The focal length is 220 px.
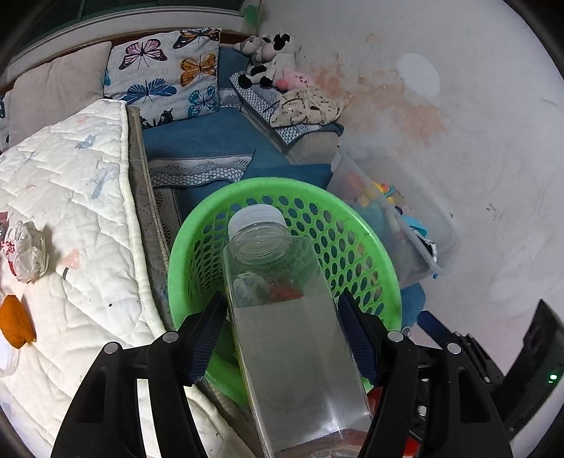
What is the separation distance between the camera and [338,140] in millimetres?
864

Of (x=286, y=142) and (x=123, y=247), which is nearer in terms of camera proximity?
(x=123, y=247)

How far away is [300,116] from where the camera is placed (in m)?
0.718

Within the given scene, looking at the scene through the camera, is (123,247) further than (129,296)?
Yes

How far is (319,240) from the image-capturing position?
1.107ft

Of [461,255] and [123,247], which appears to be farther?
[461,255]

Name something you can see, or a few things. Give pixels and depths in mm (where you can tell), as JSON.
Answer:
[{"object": "green perforated basket", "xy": [353, 229], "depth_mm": 299}, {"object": "clear plastic bottle", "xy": [282, 317]}, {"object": "orange peel", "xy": [14, 324]}, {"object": "crumpled wrapper", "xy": [25, 254]}, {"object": "white quilt", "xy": [81, 197]}]

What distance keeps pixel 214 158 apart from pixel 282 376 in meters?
0.780

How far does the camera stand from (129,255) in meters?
0.161

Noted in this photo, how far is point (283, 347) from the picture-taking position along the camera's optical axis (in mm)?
85

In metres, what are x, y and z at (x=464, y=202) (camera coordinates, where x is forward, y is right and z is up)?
(0.526, 0.610, 0.125)

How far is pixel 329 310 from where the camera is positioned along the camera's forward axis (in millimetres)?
94

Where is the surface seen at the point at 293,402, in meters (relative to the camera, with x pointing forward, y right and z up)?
(0.070, 0.005, -0.066)

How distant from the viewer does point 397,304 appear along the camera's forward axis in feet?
0.790

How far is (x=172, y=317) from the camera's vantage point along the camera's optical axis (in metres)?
0.143

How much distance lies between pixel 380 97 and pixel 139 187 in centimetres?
85.5

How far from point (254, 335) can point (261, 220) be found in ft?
0.199

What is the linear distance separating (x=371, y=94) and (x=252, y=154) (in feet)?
1.796
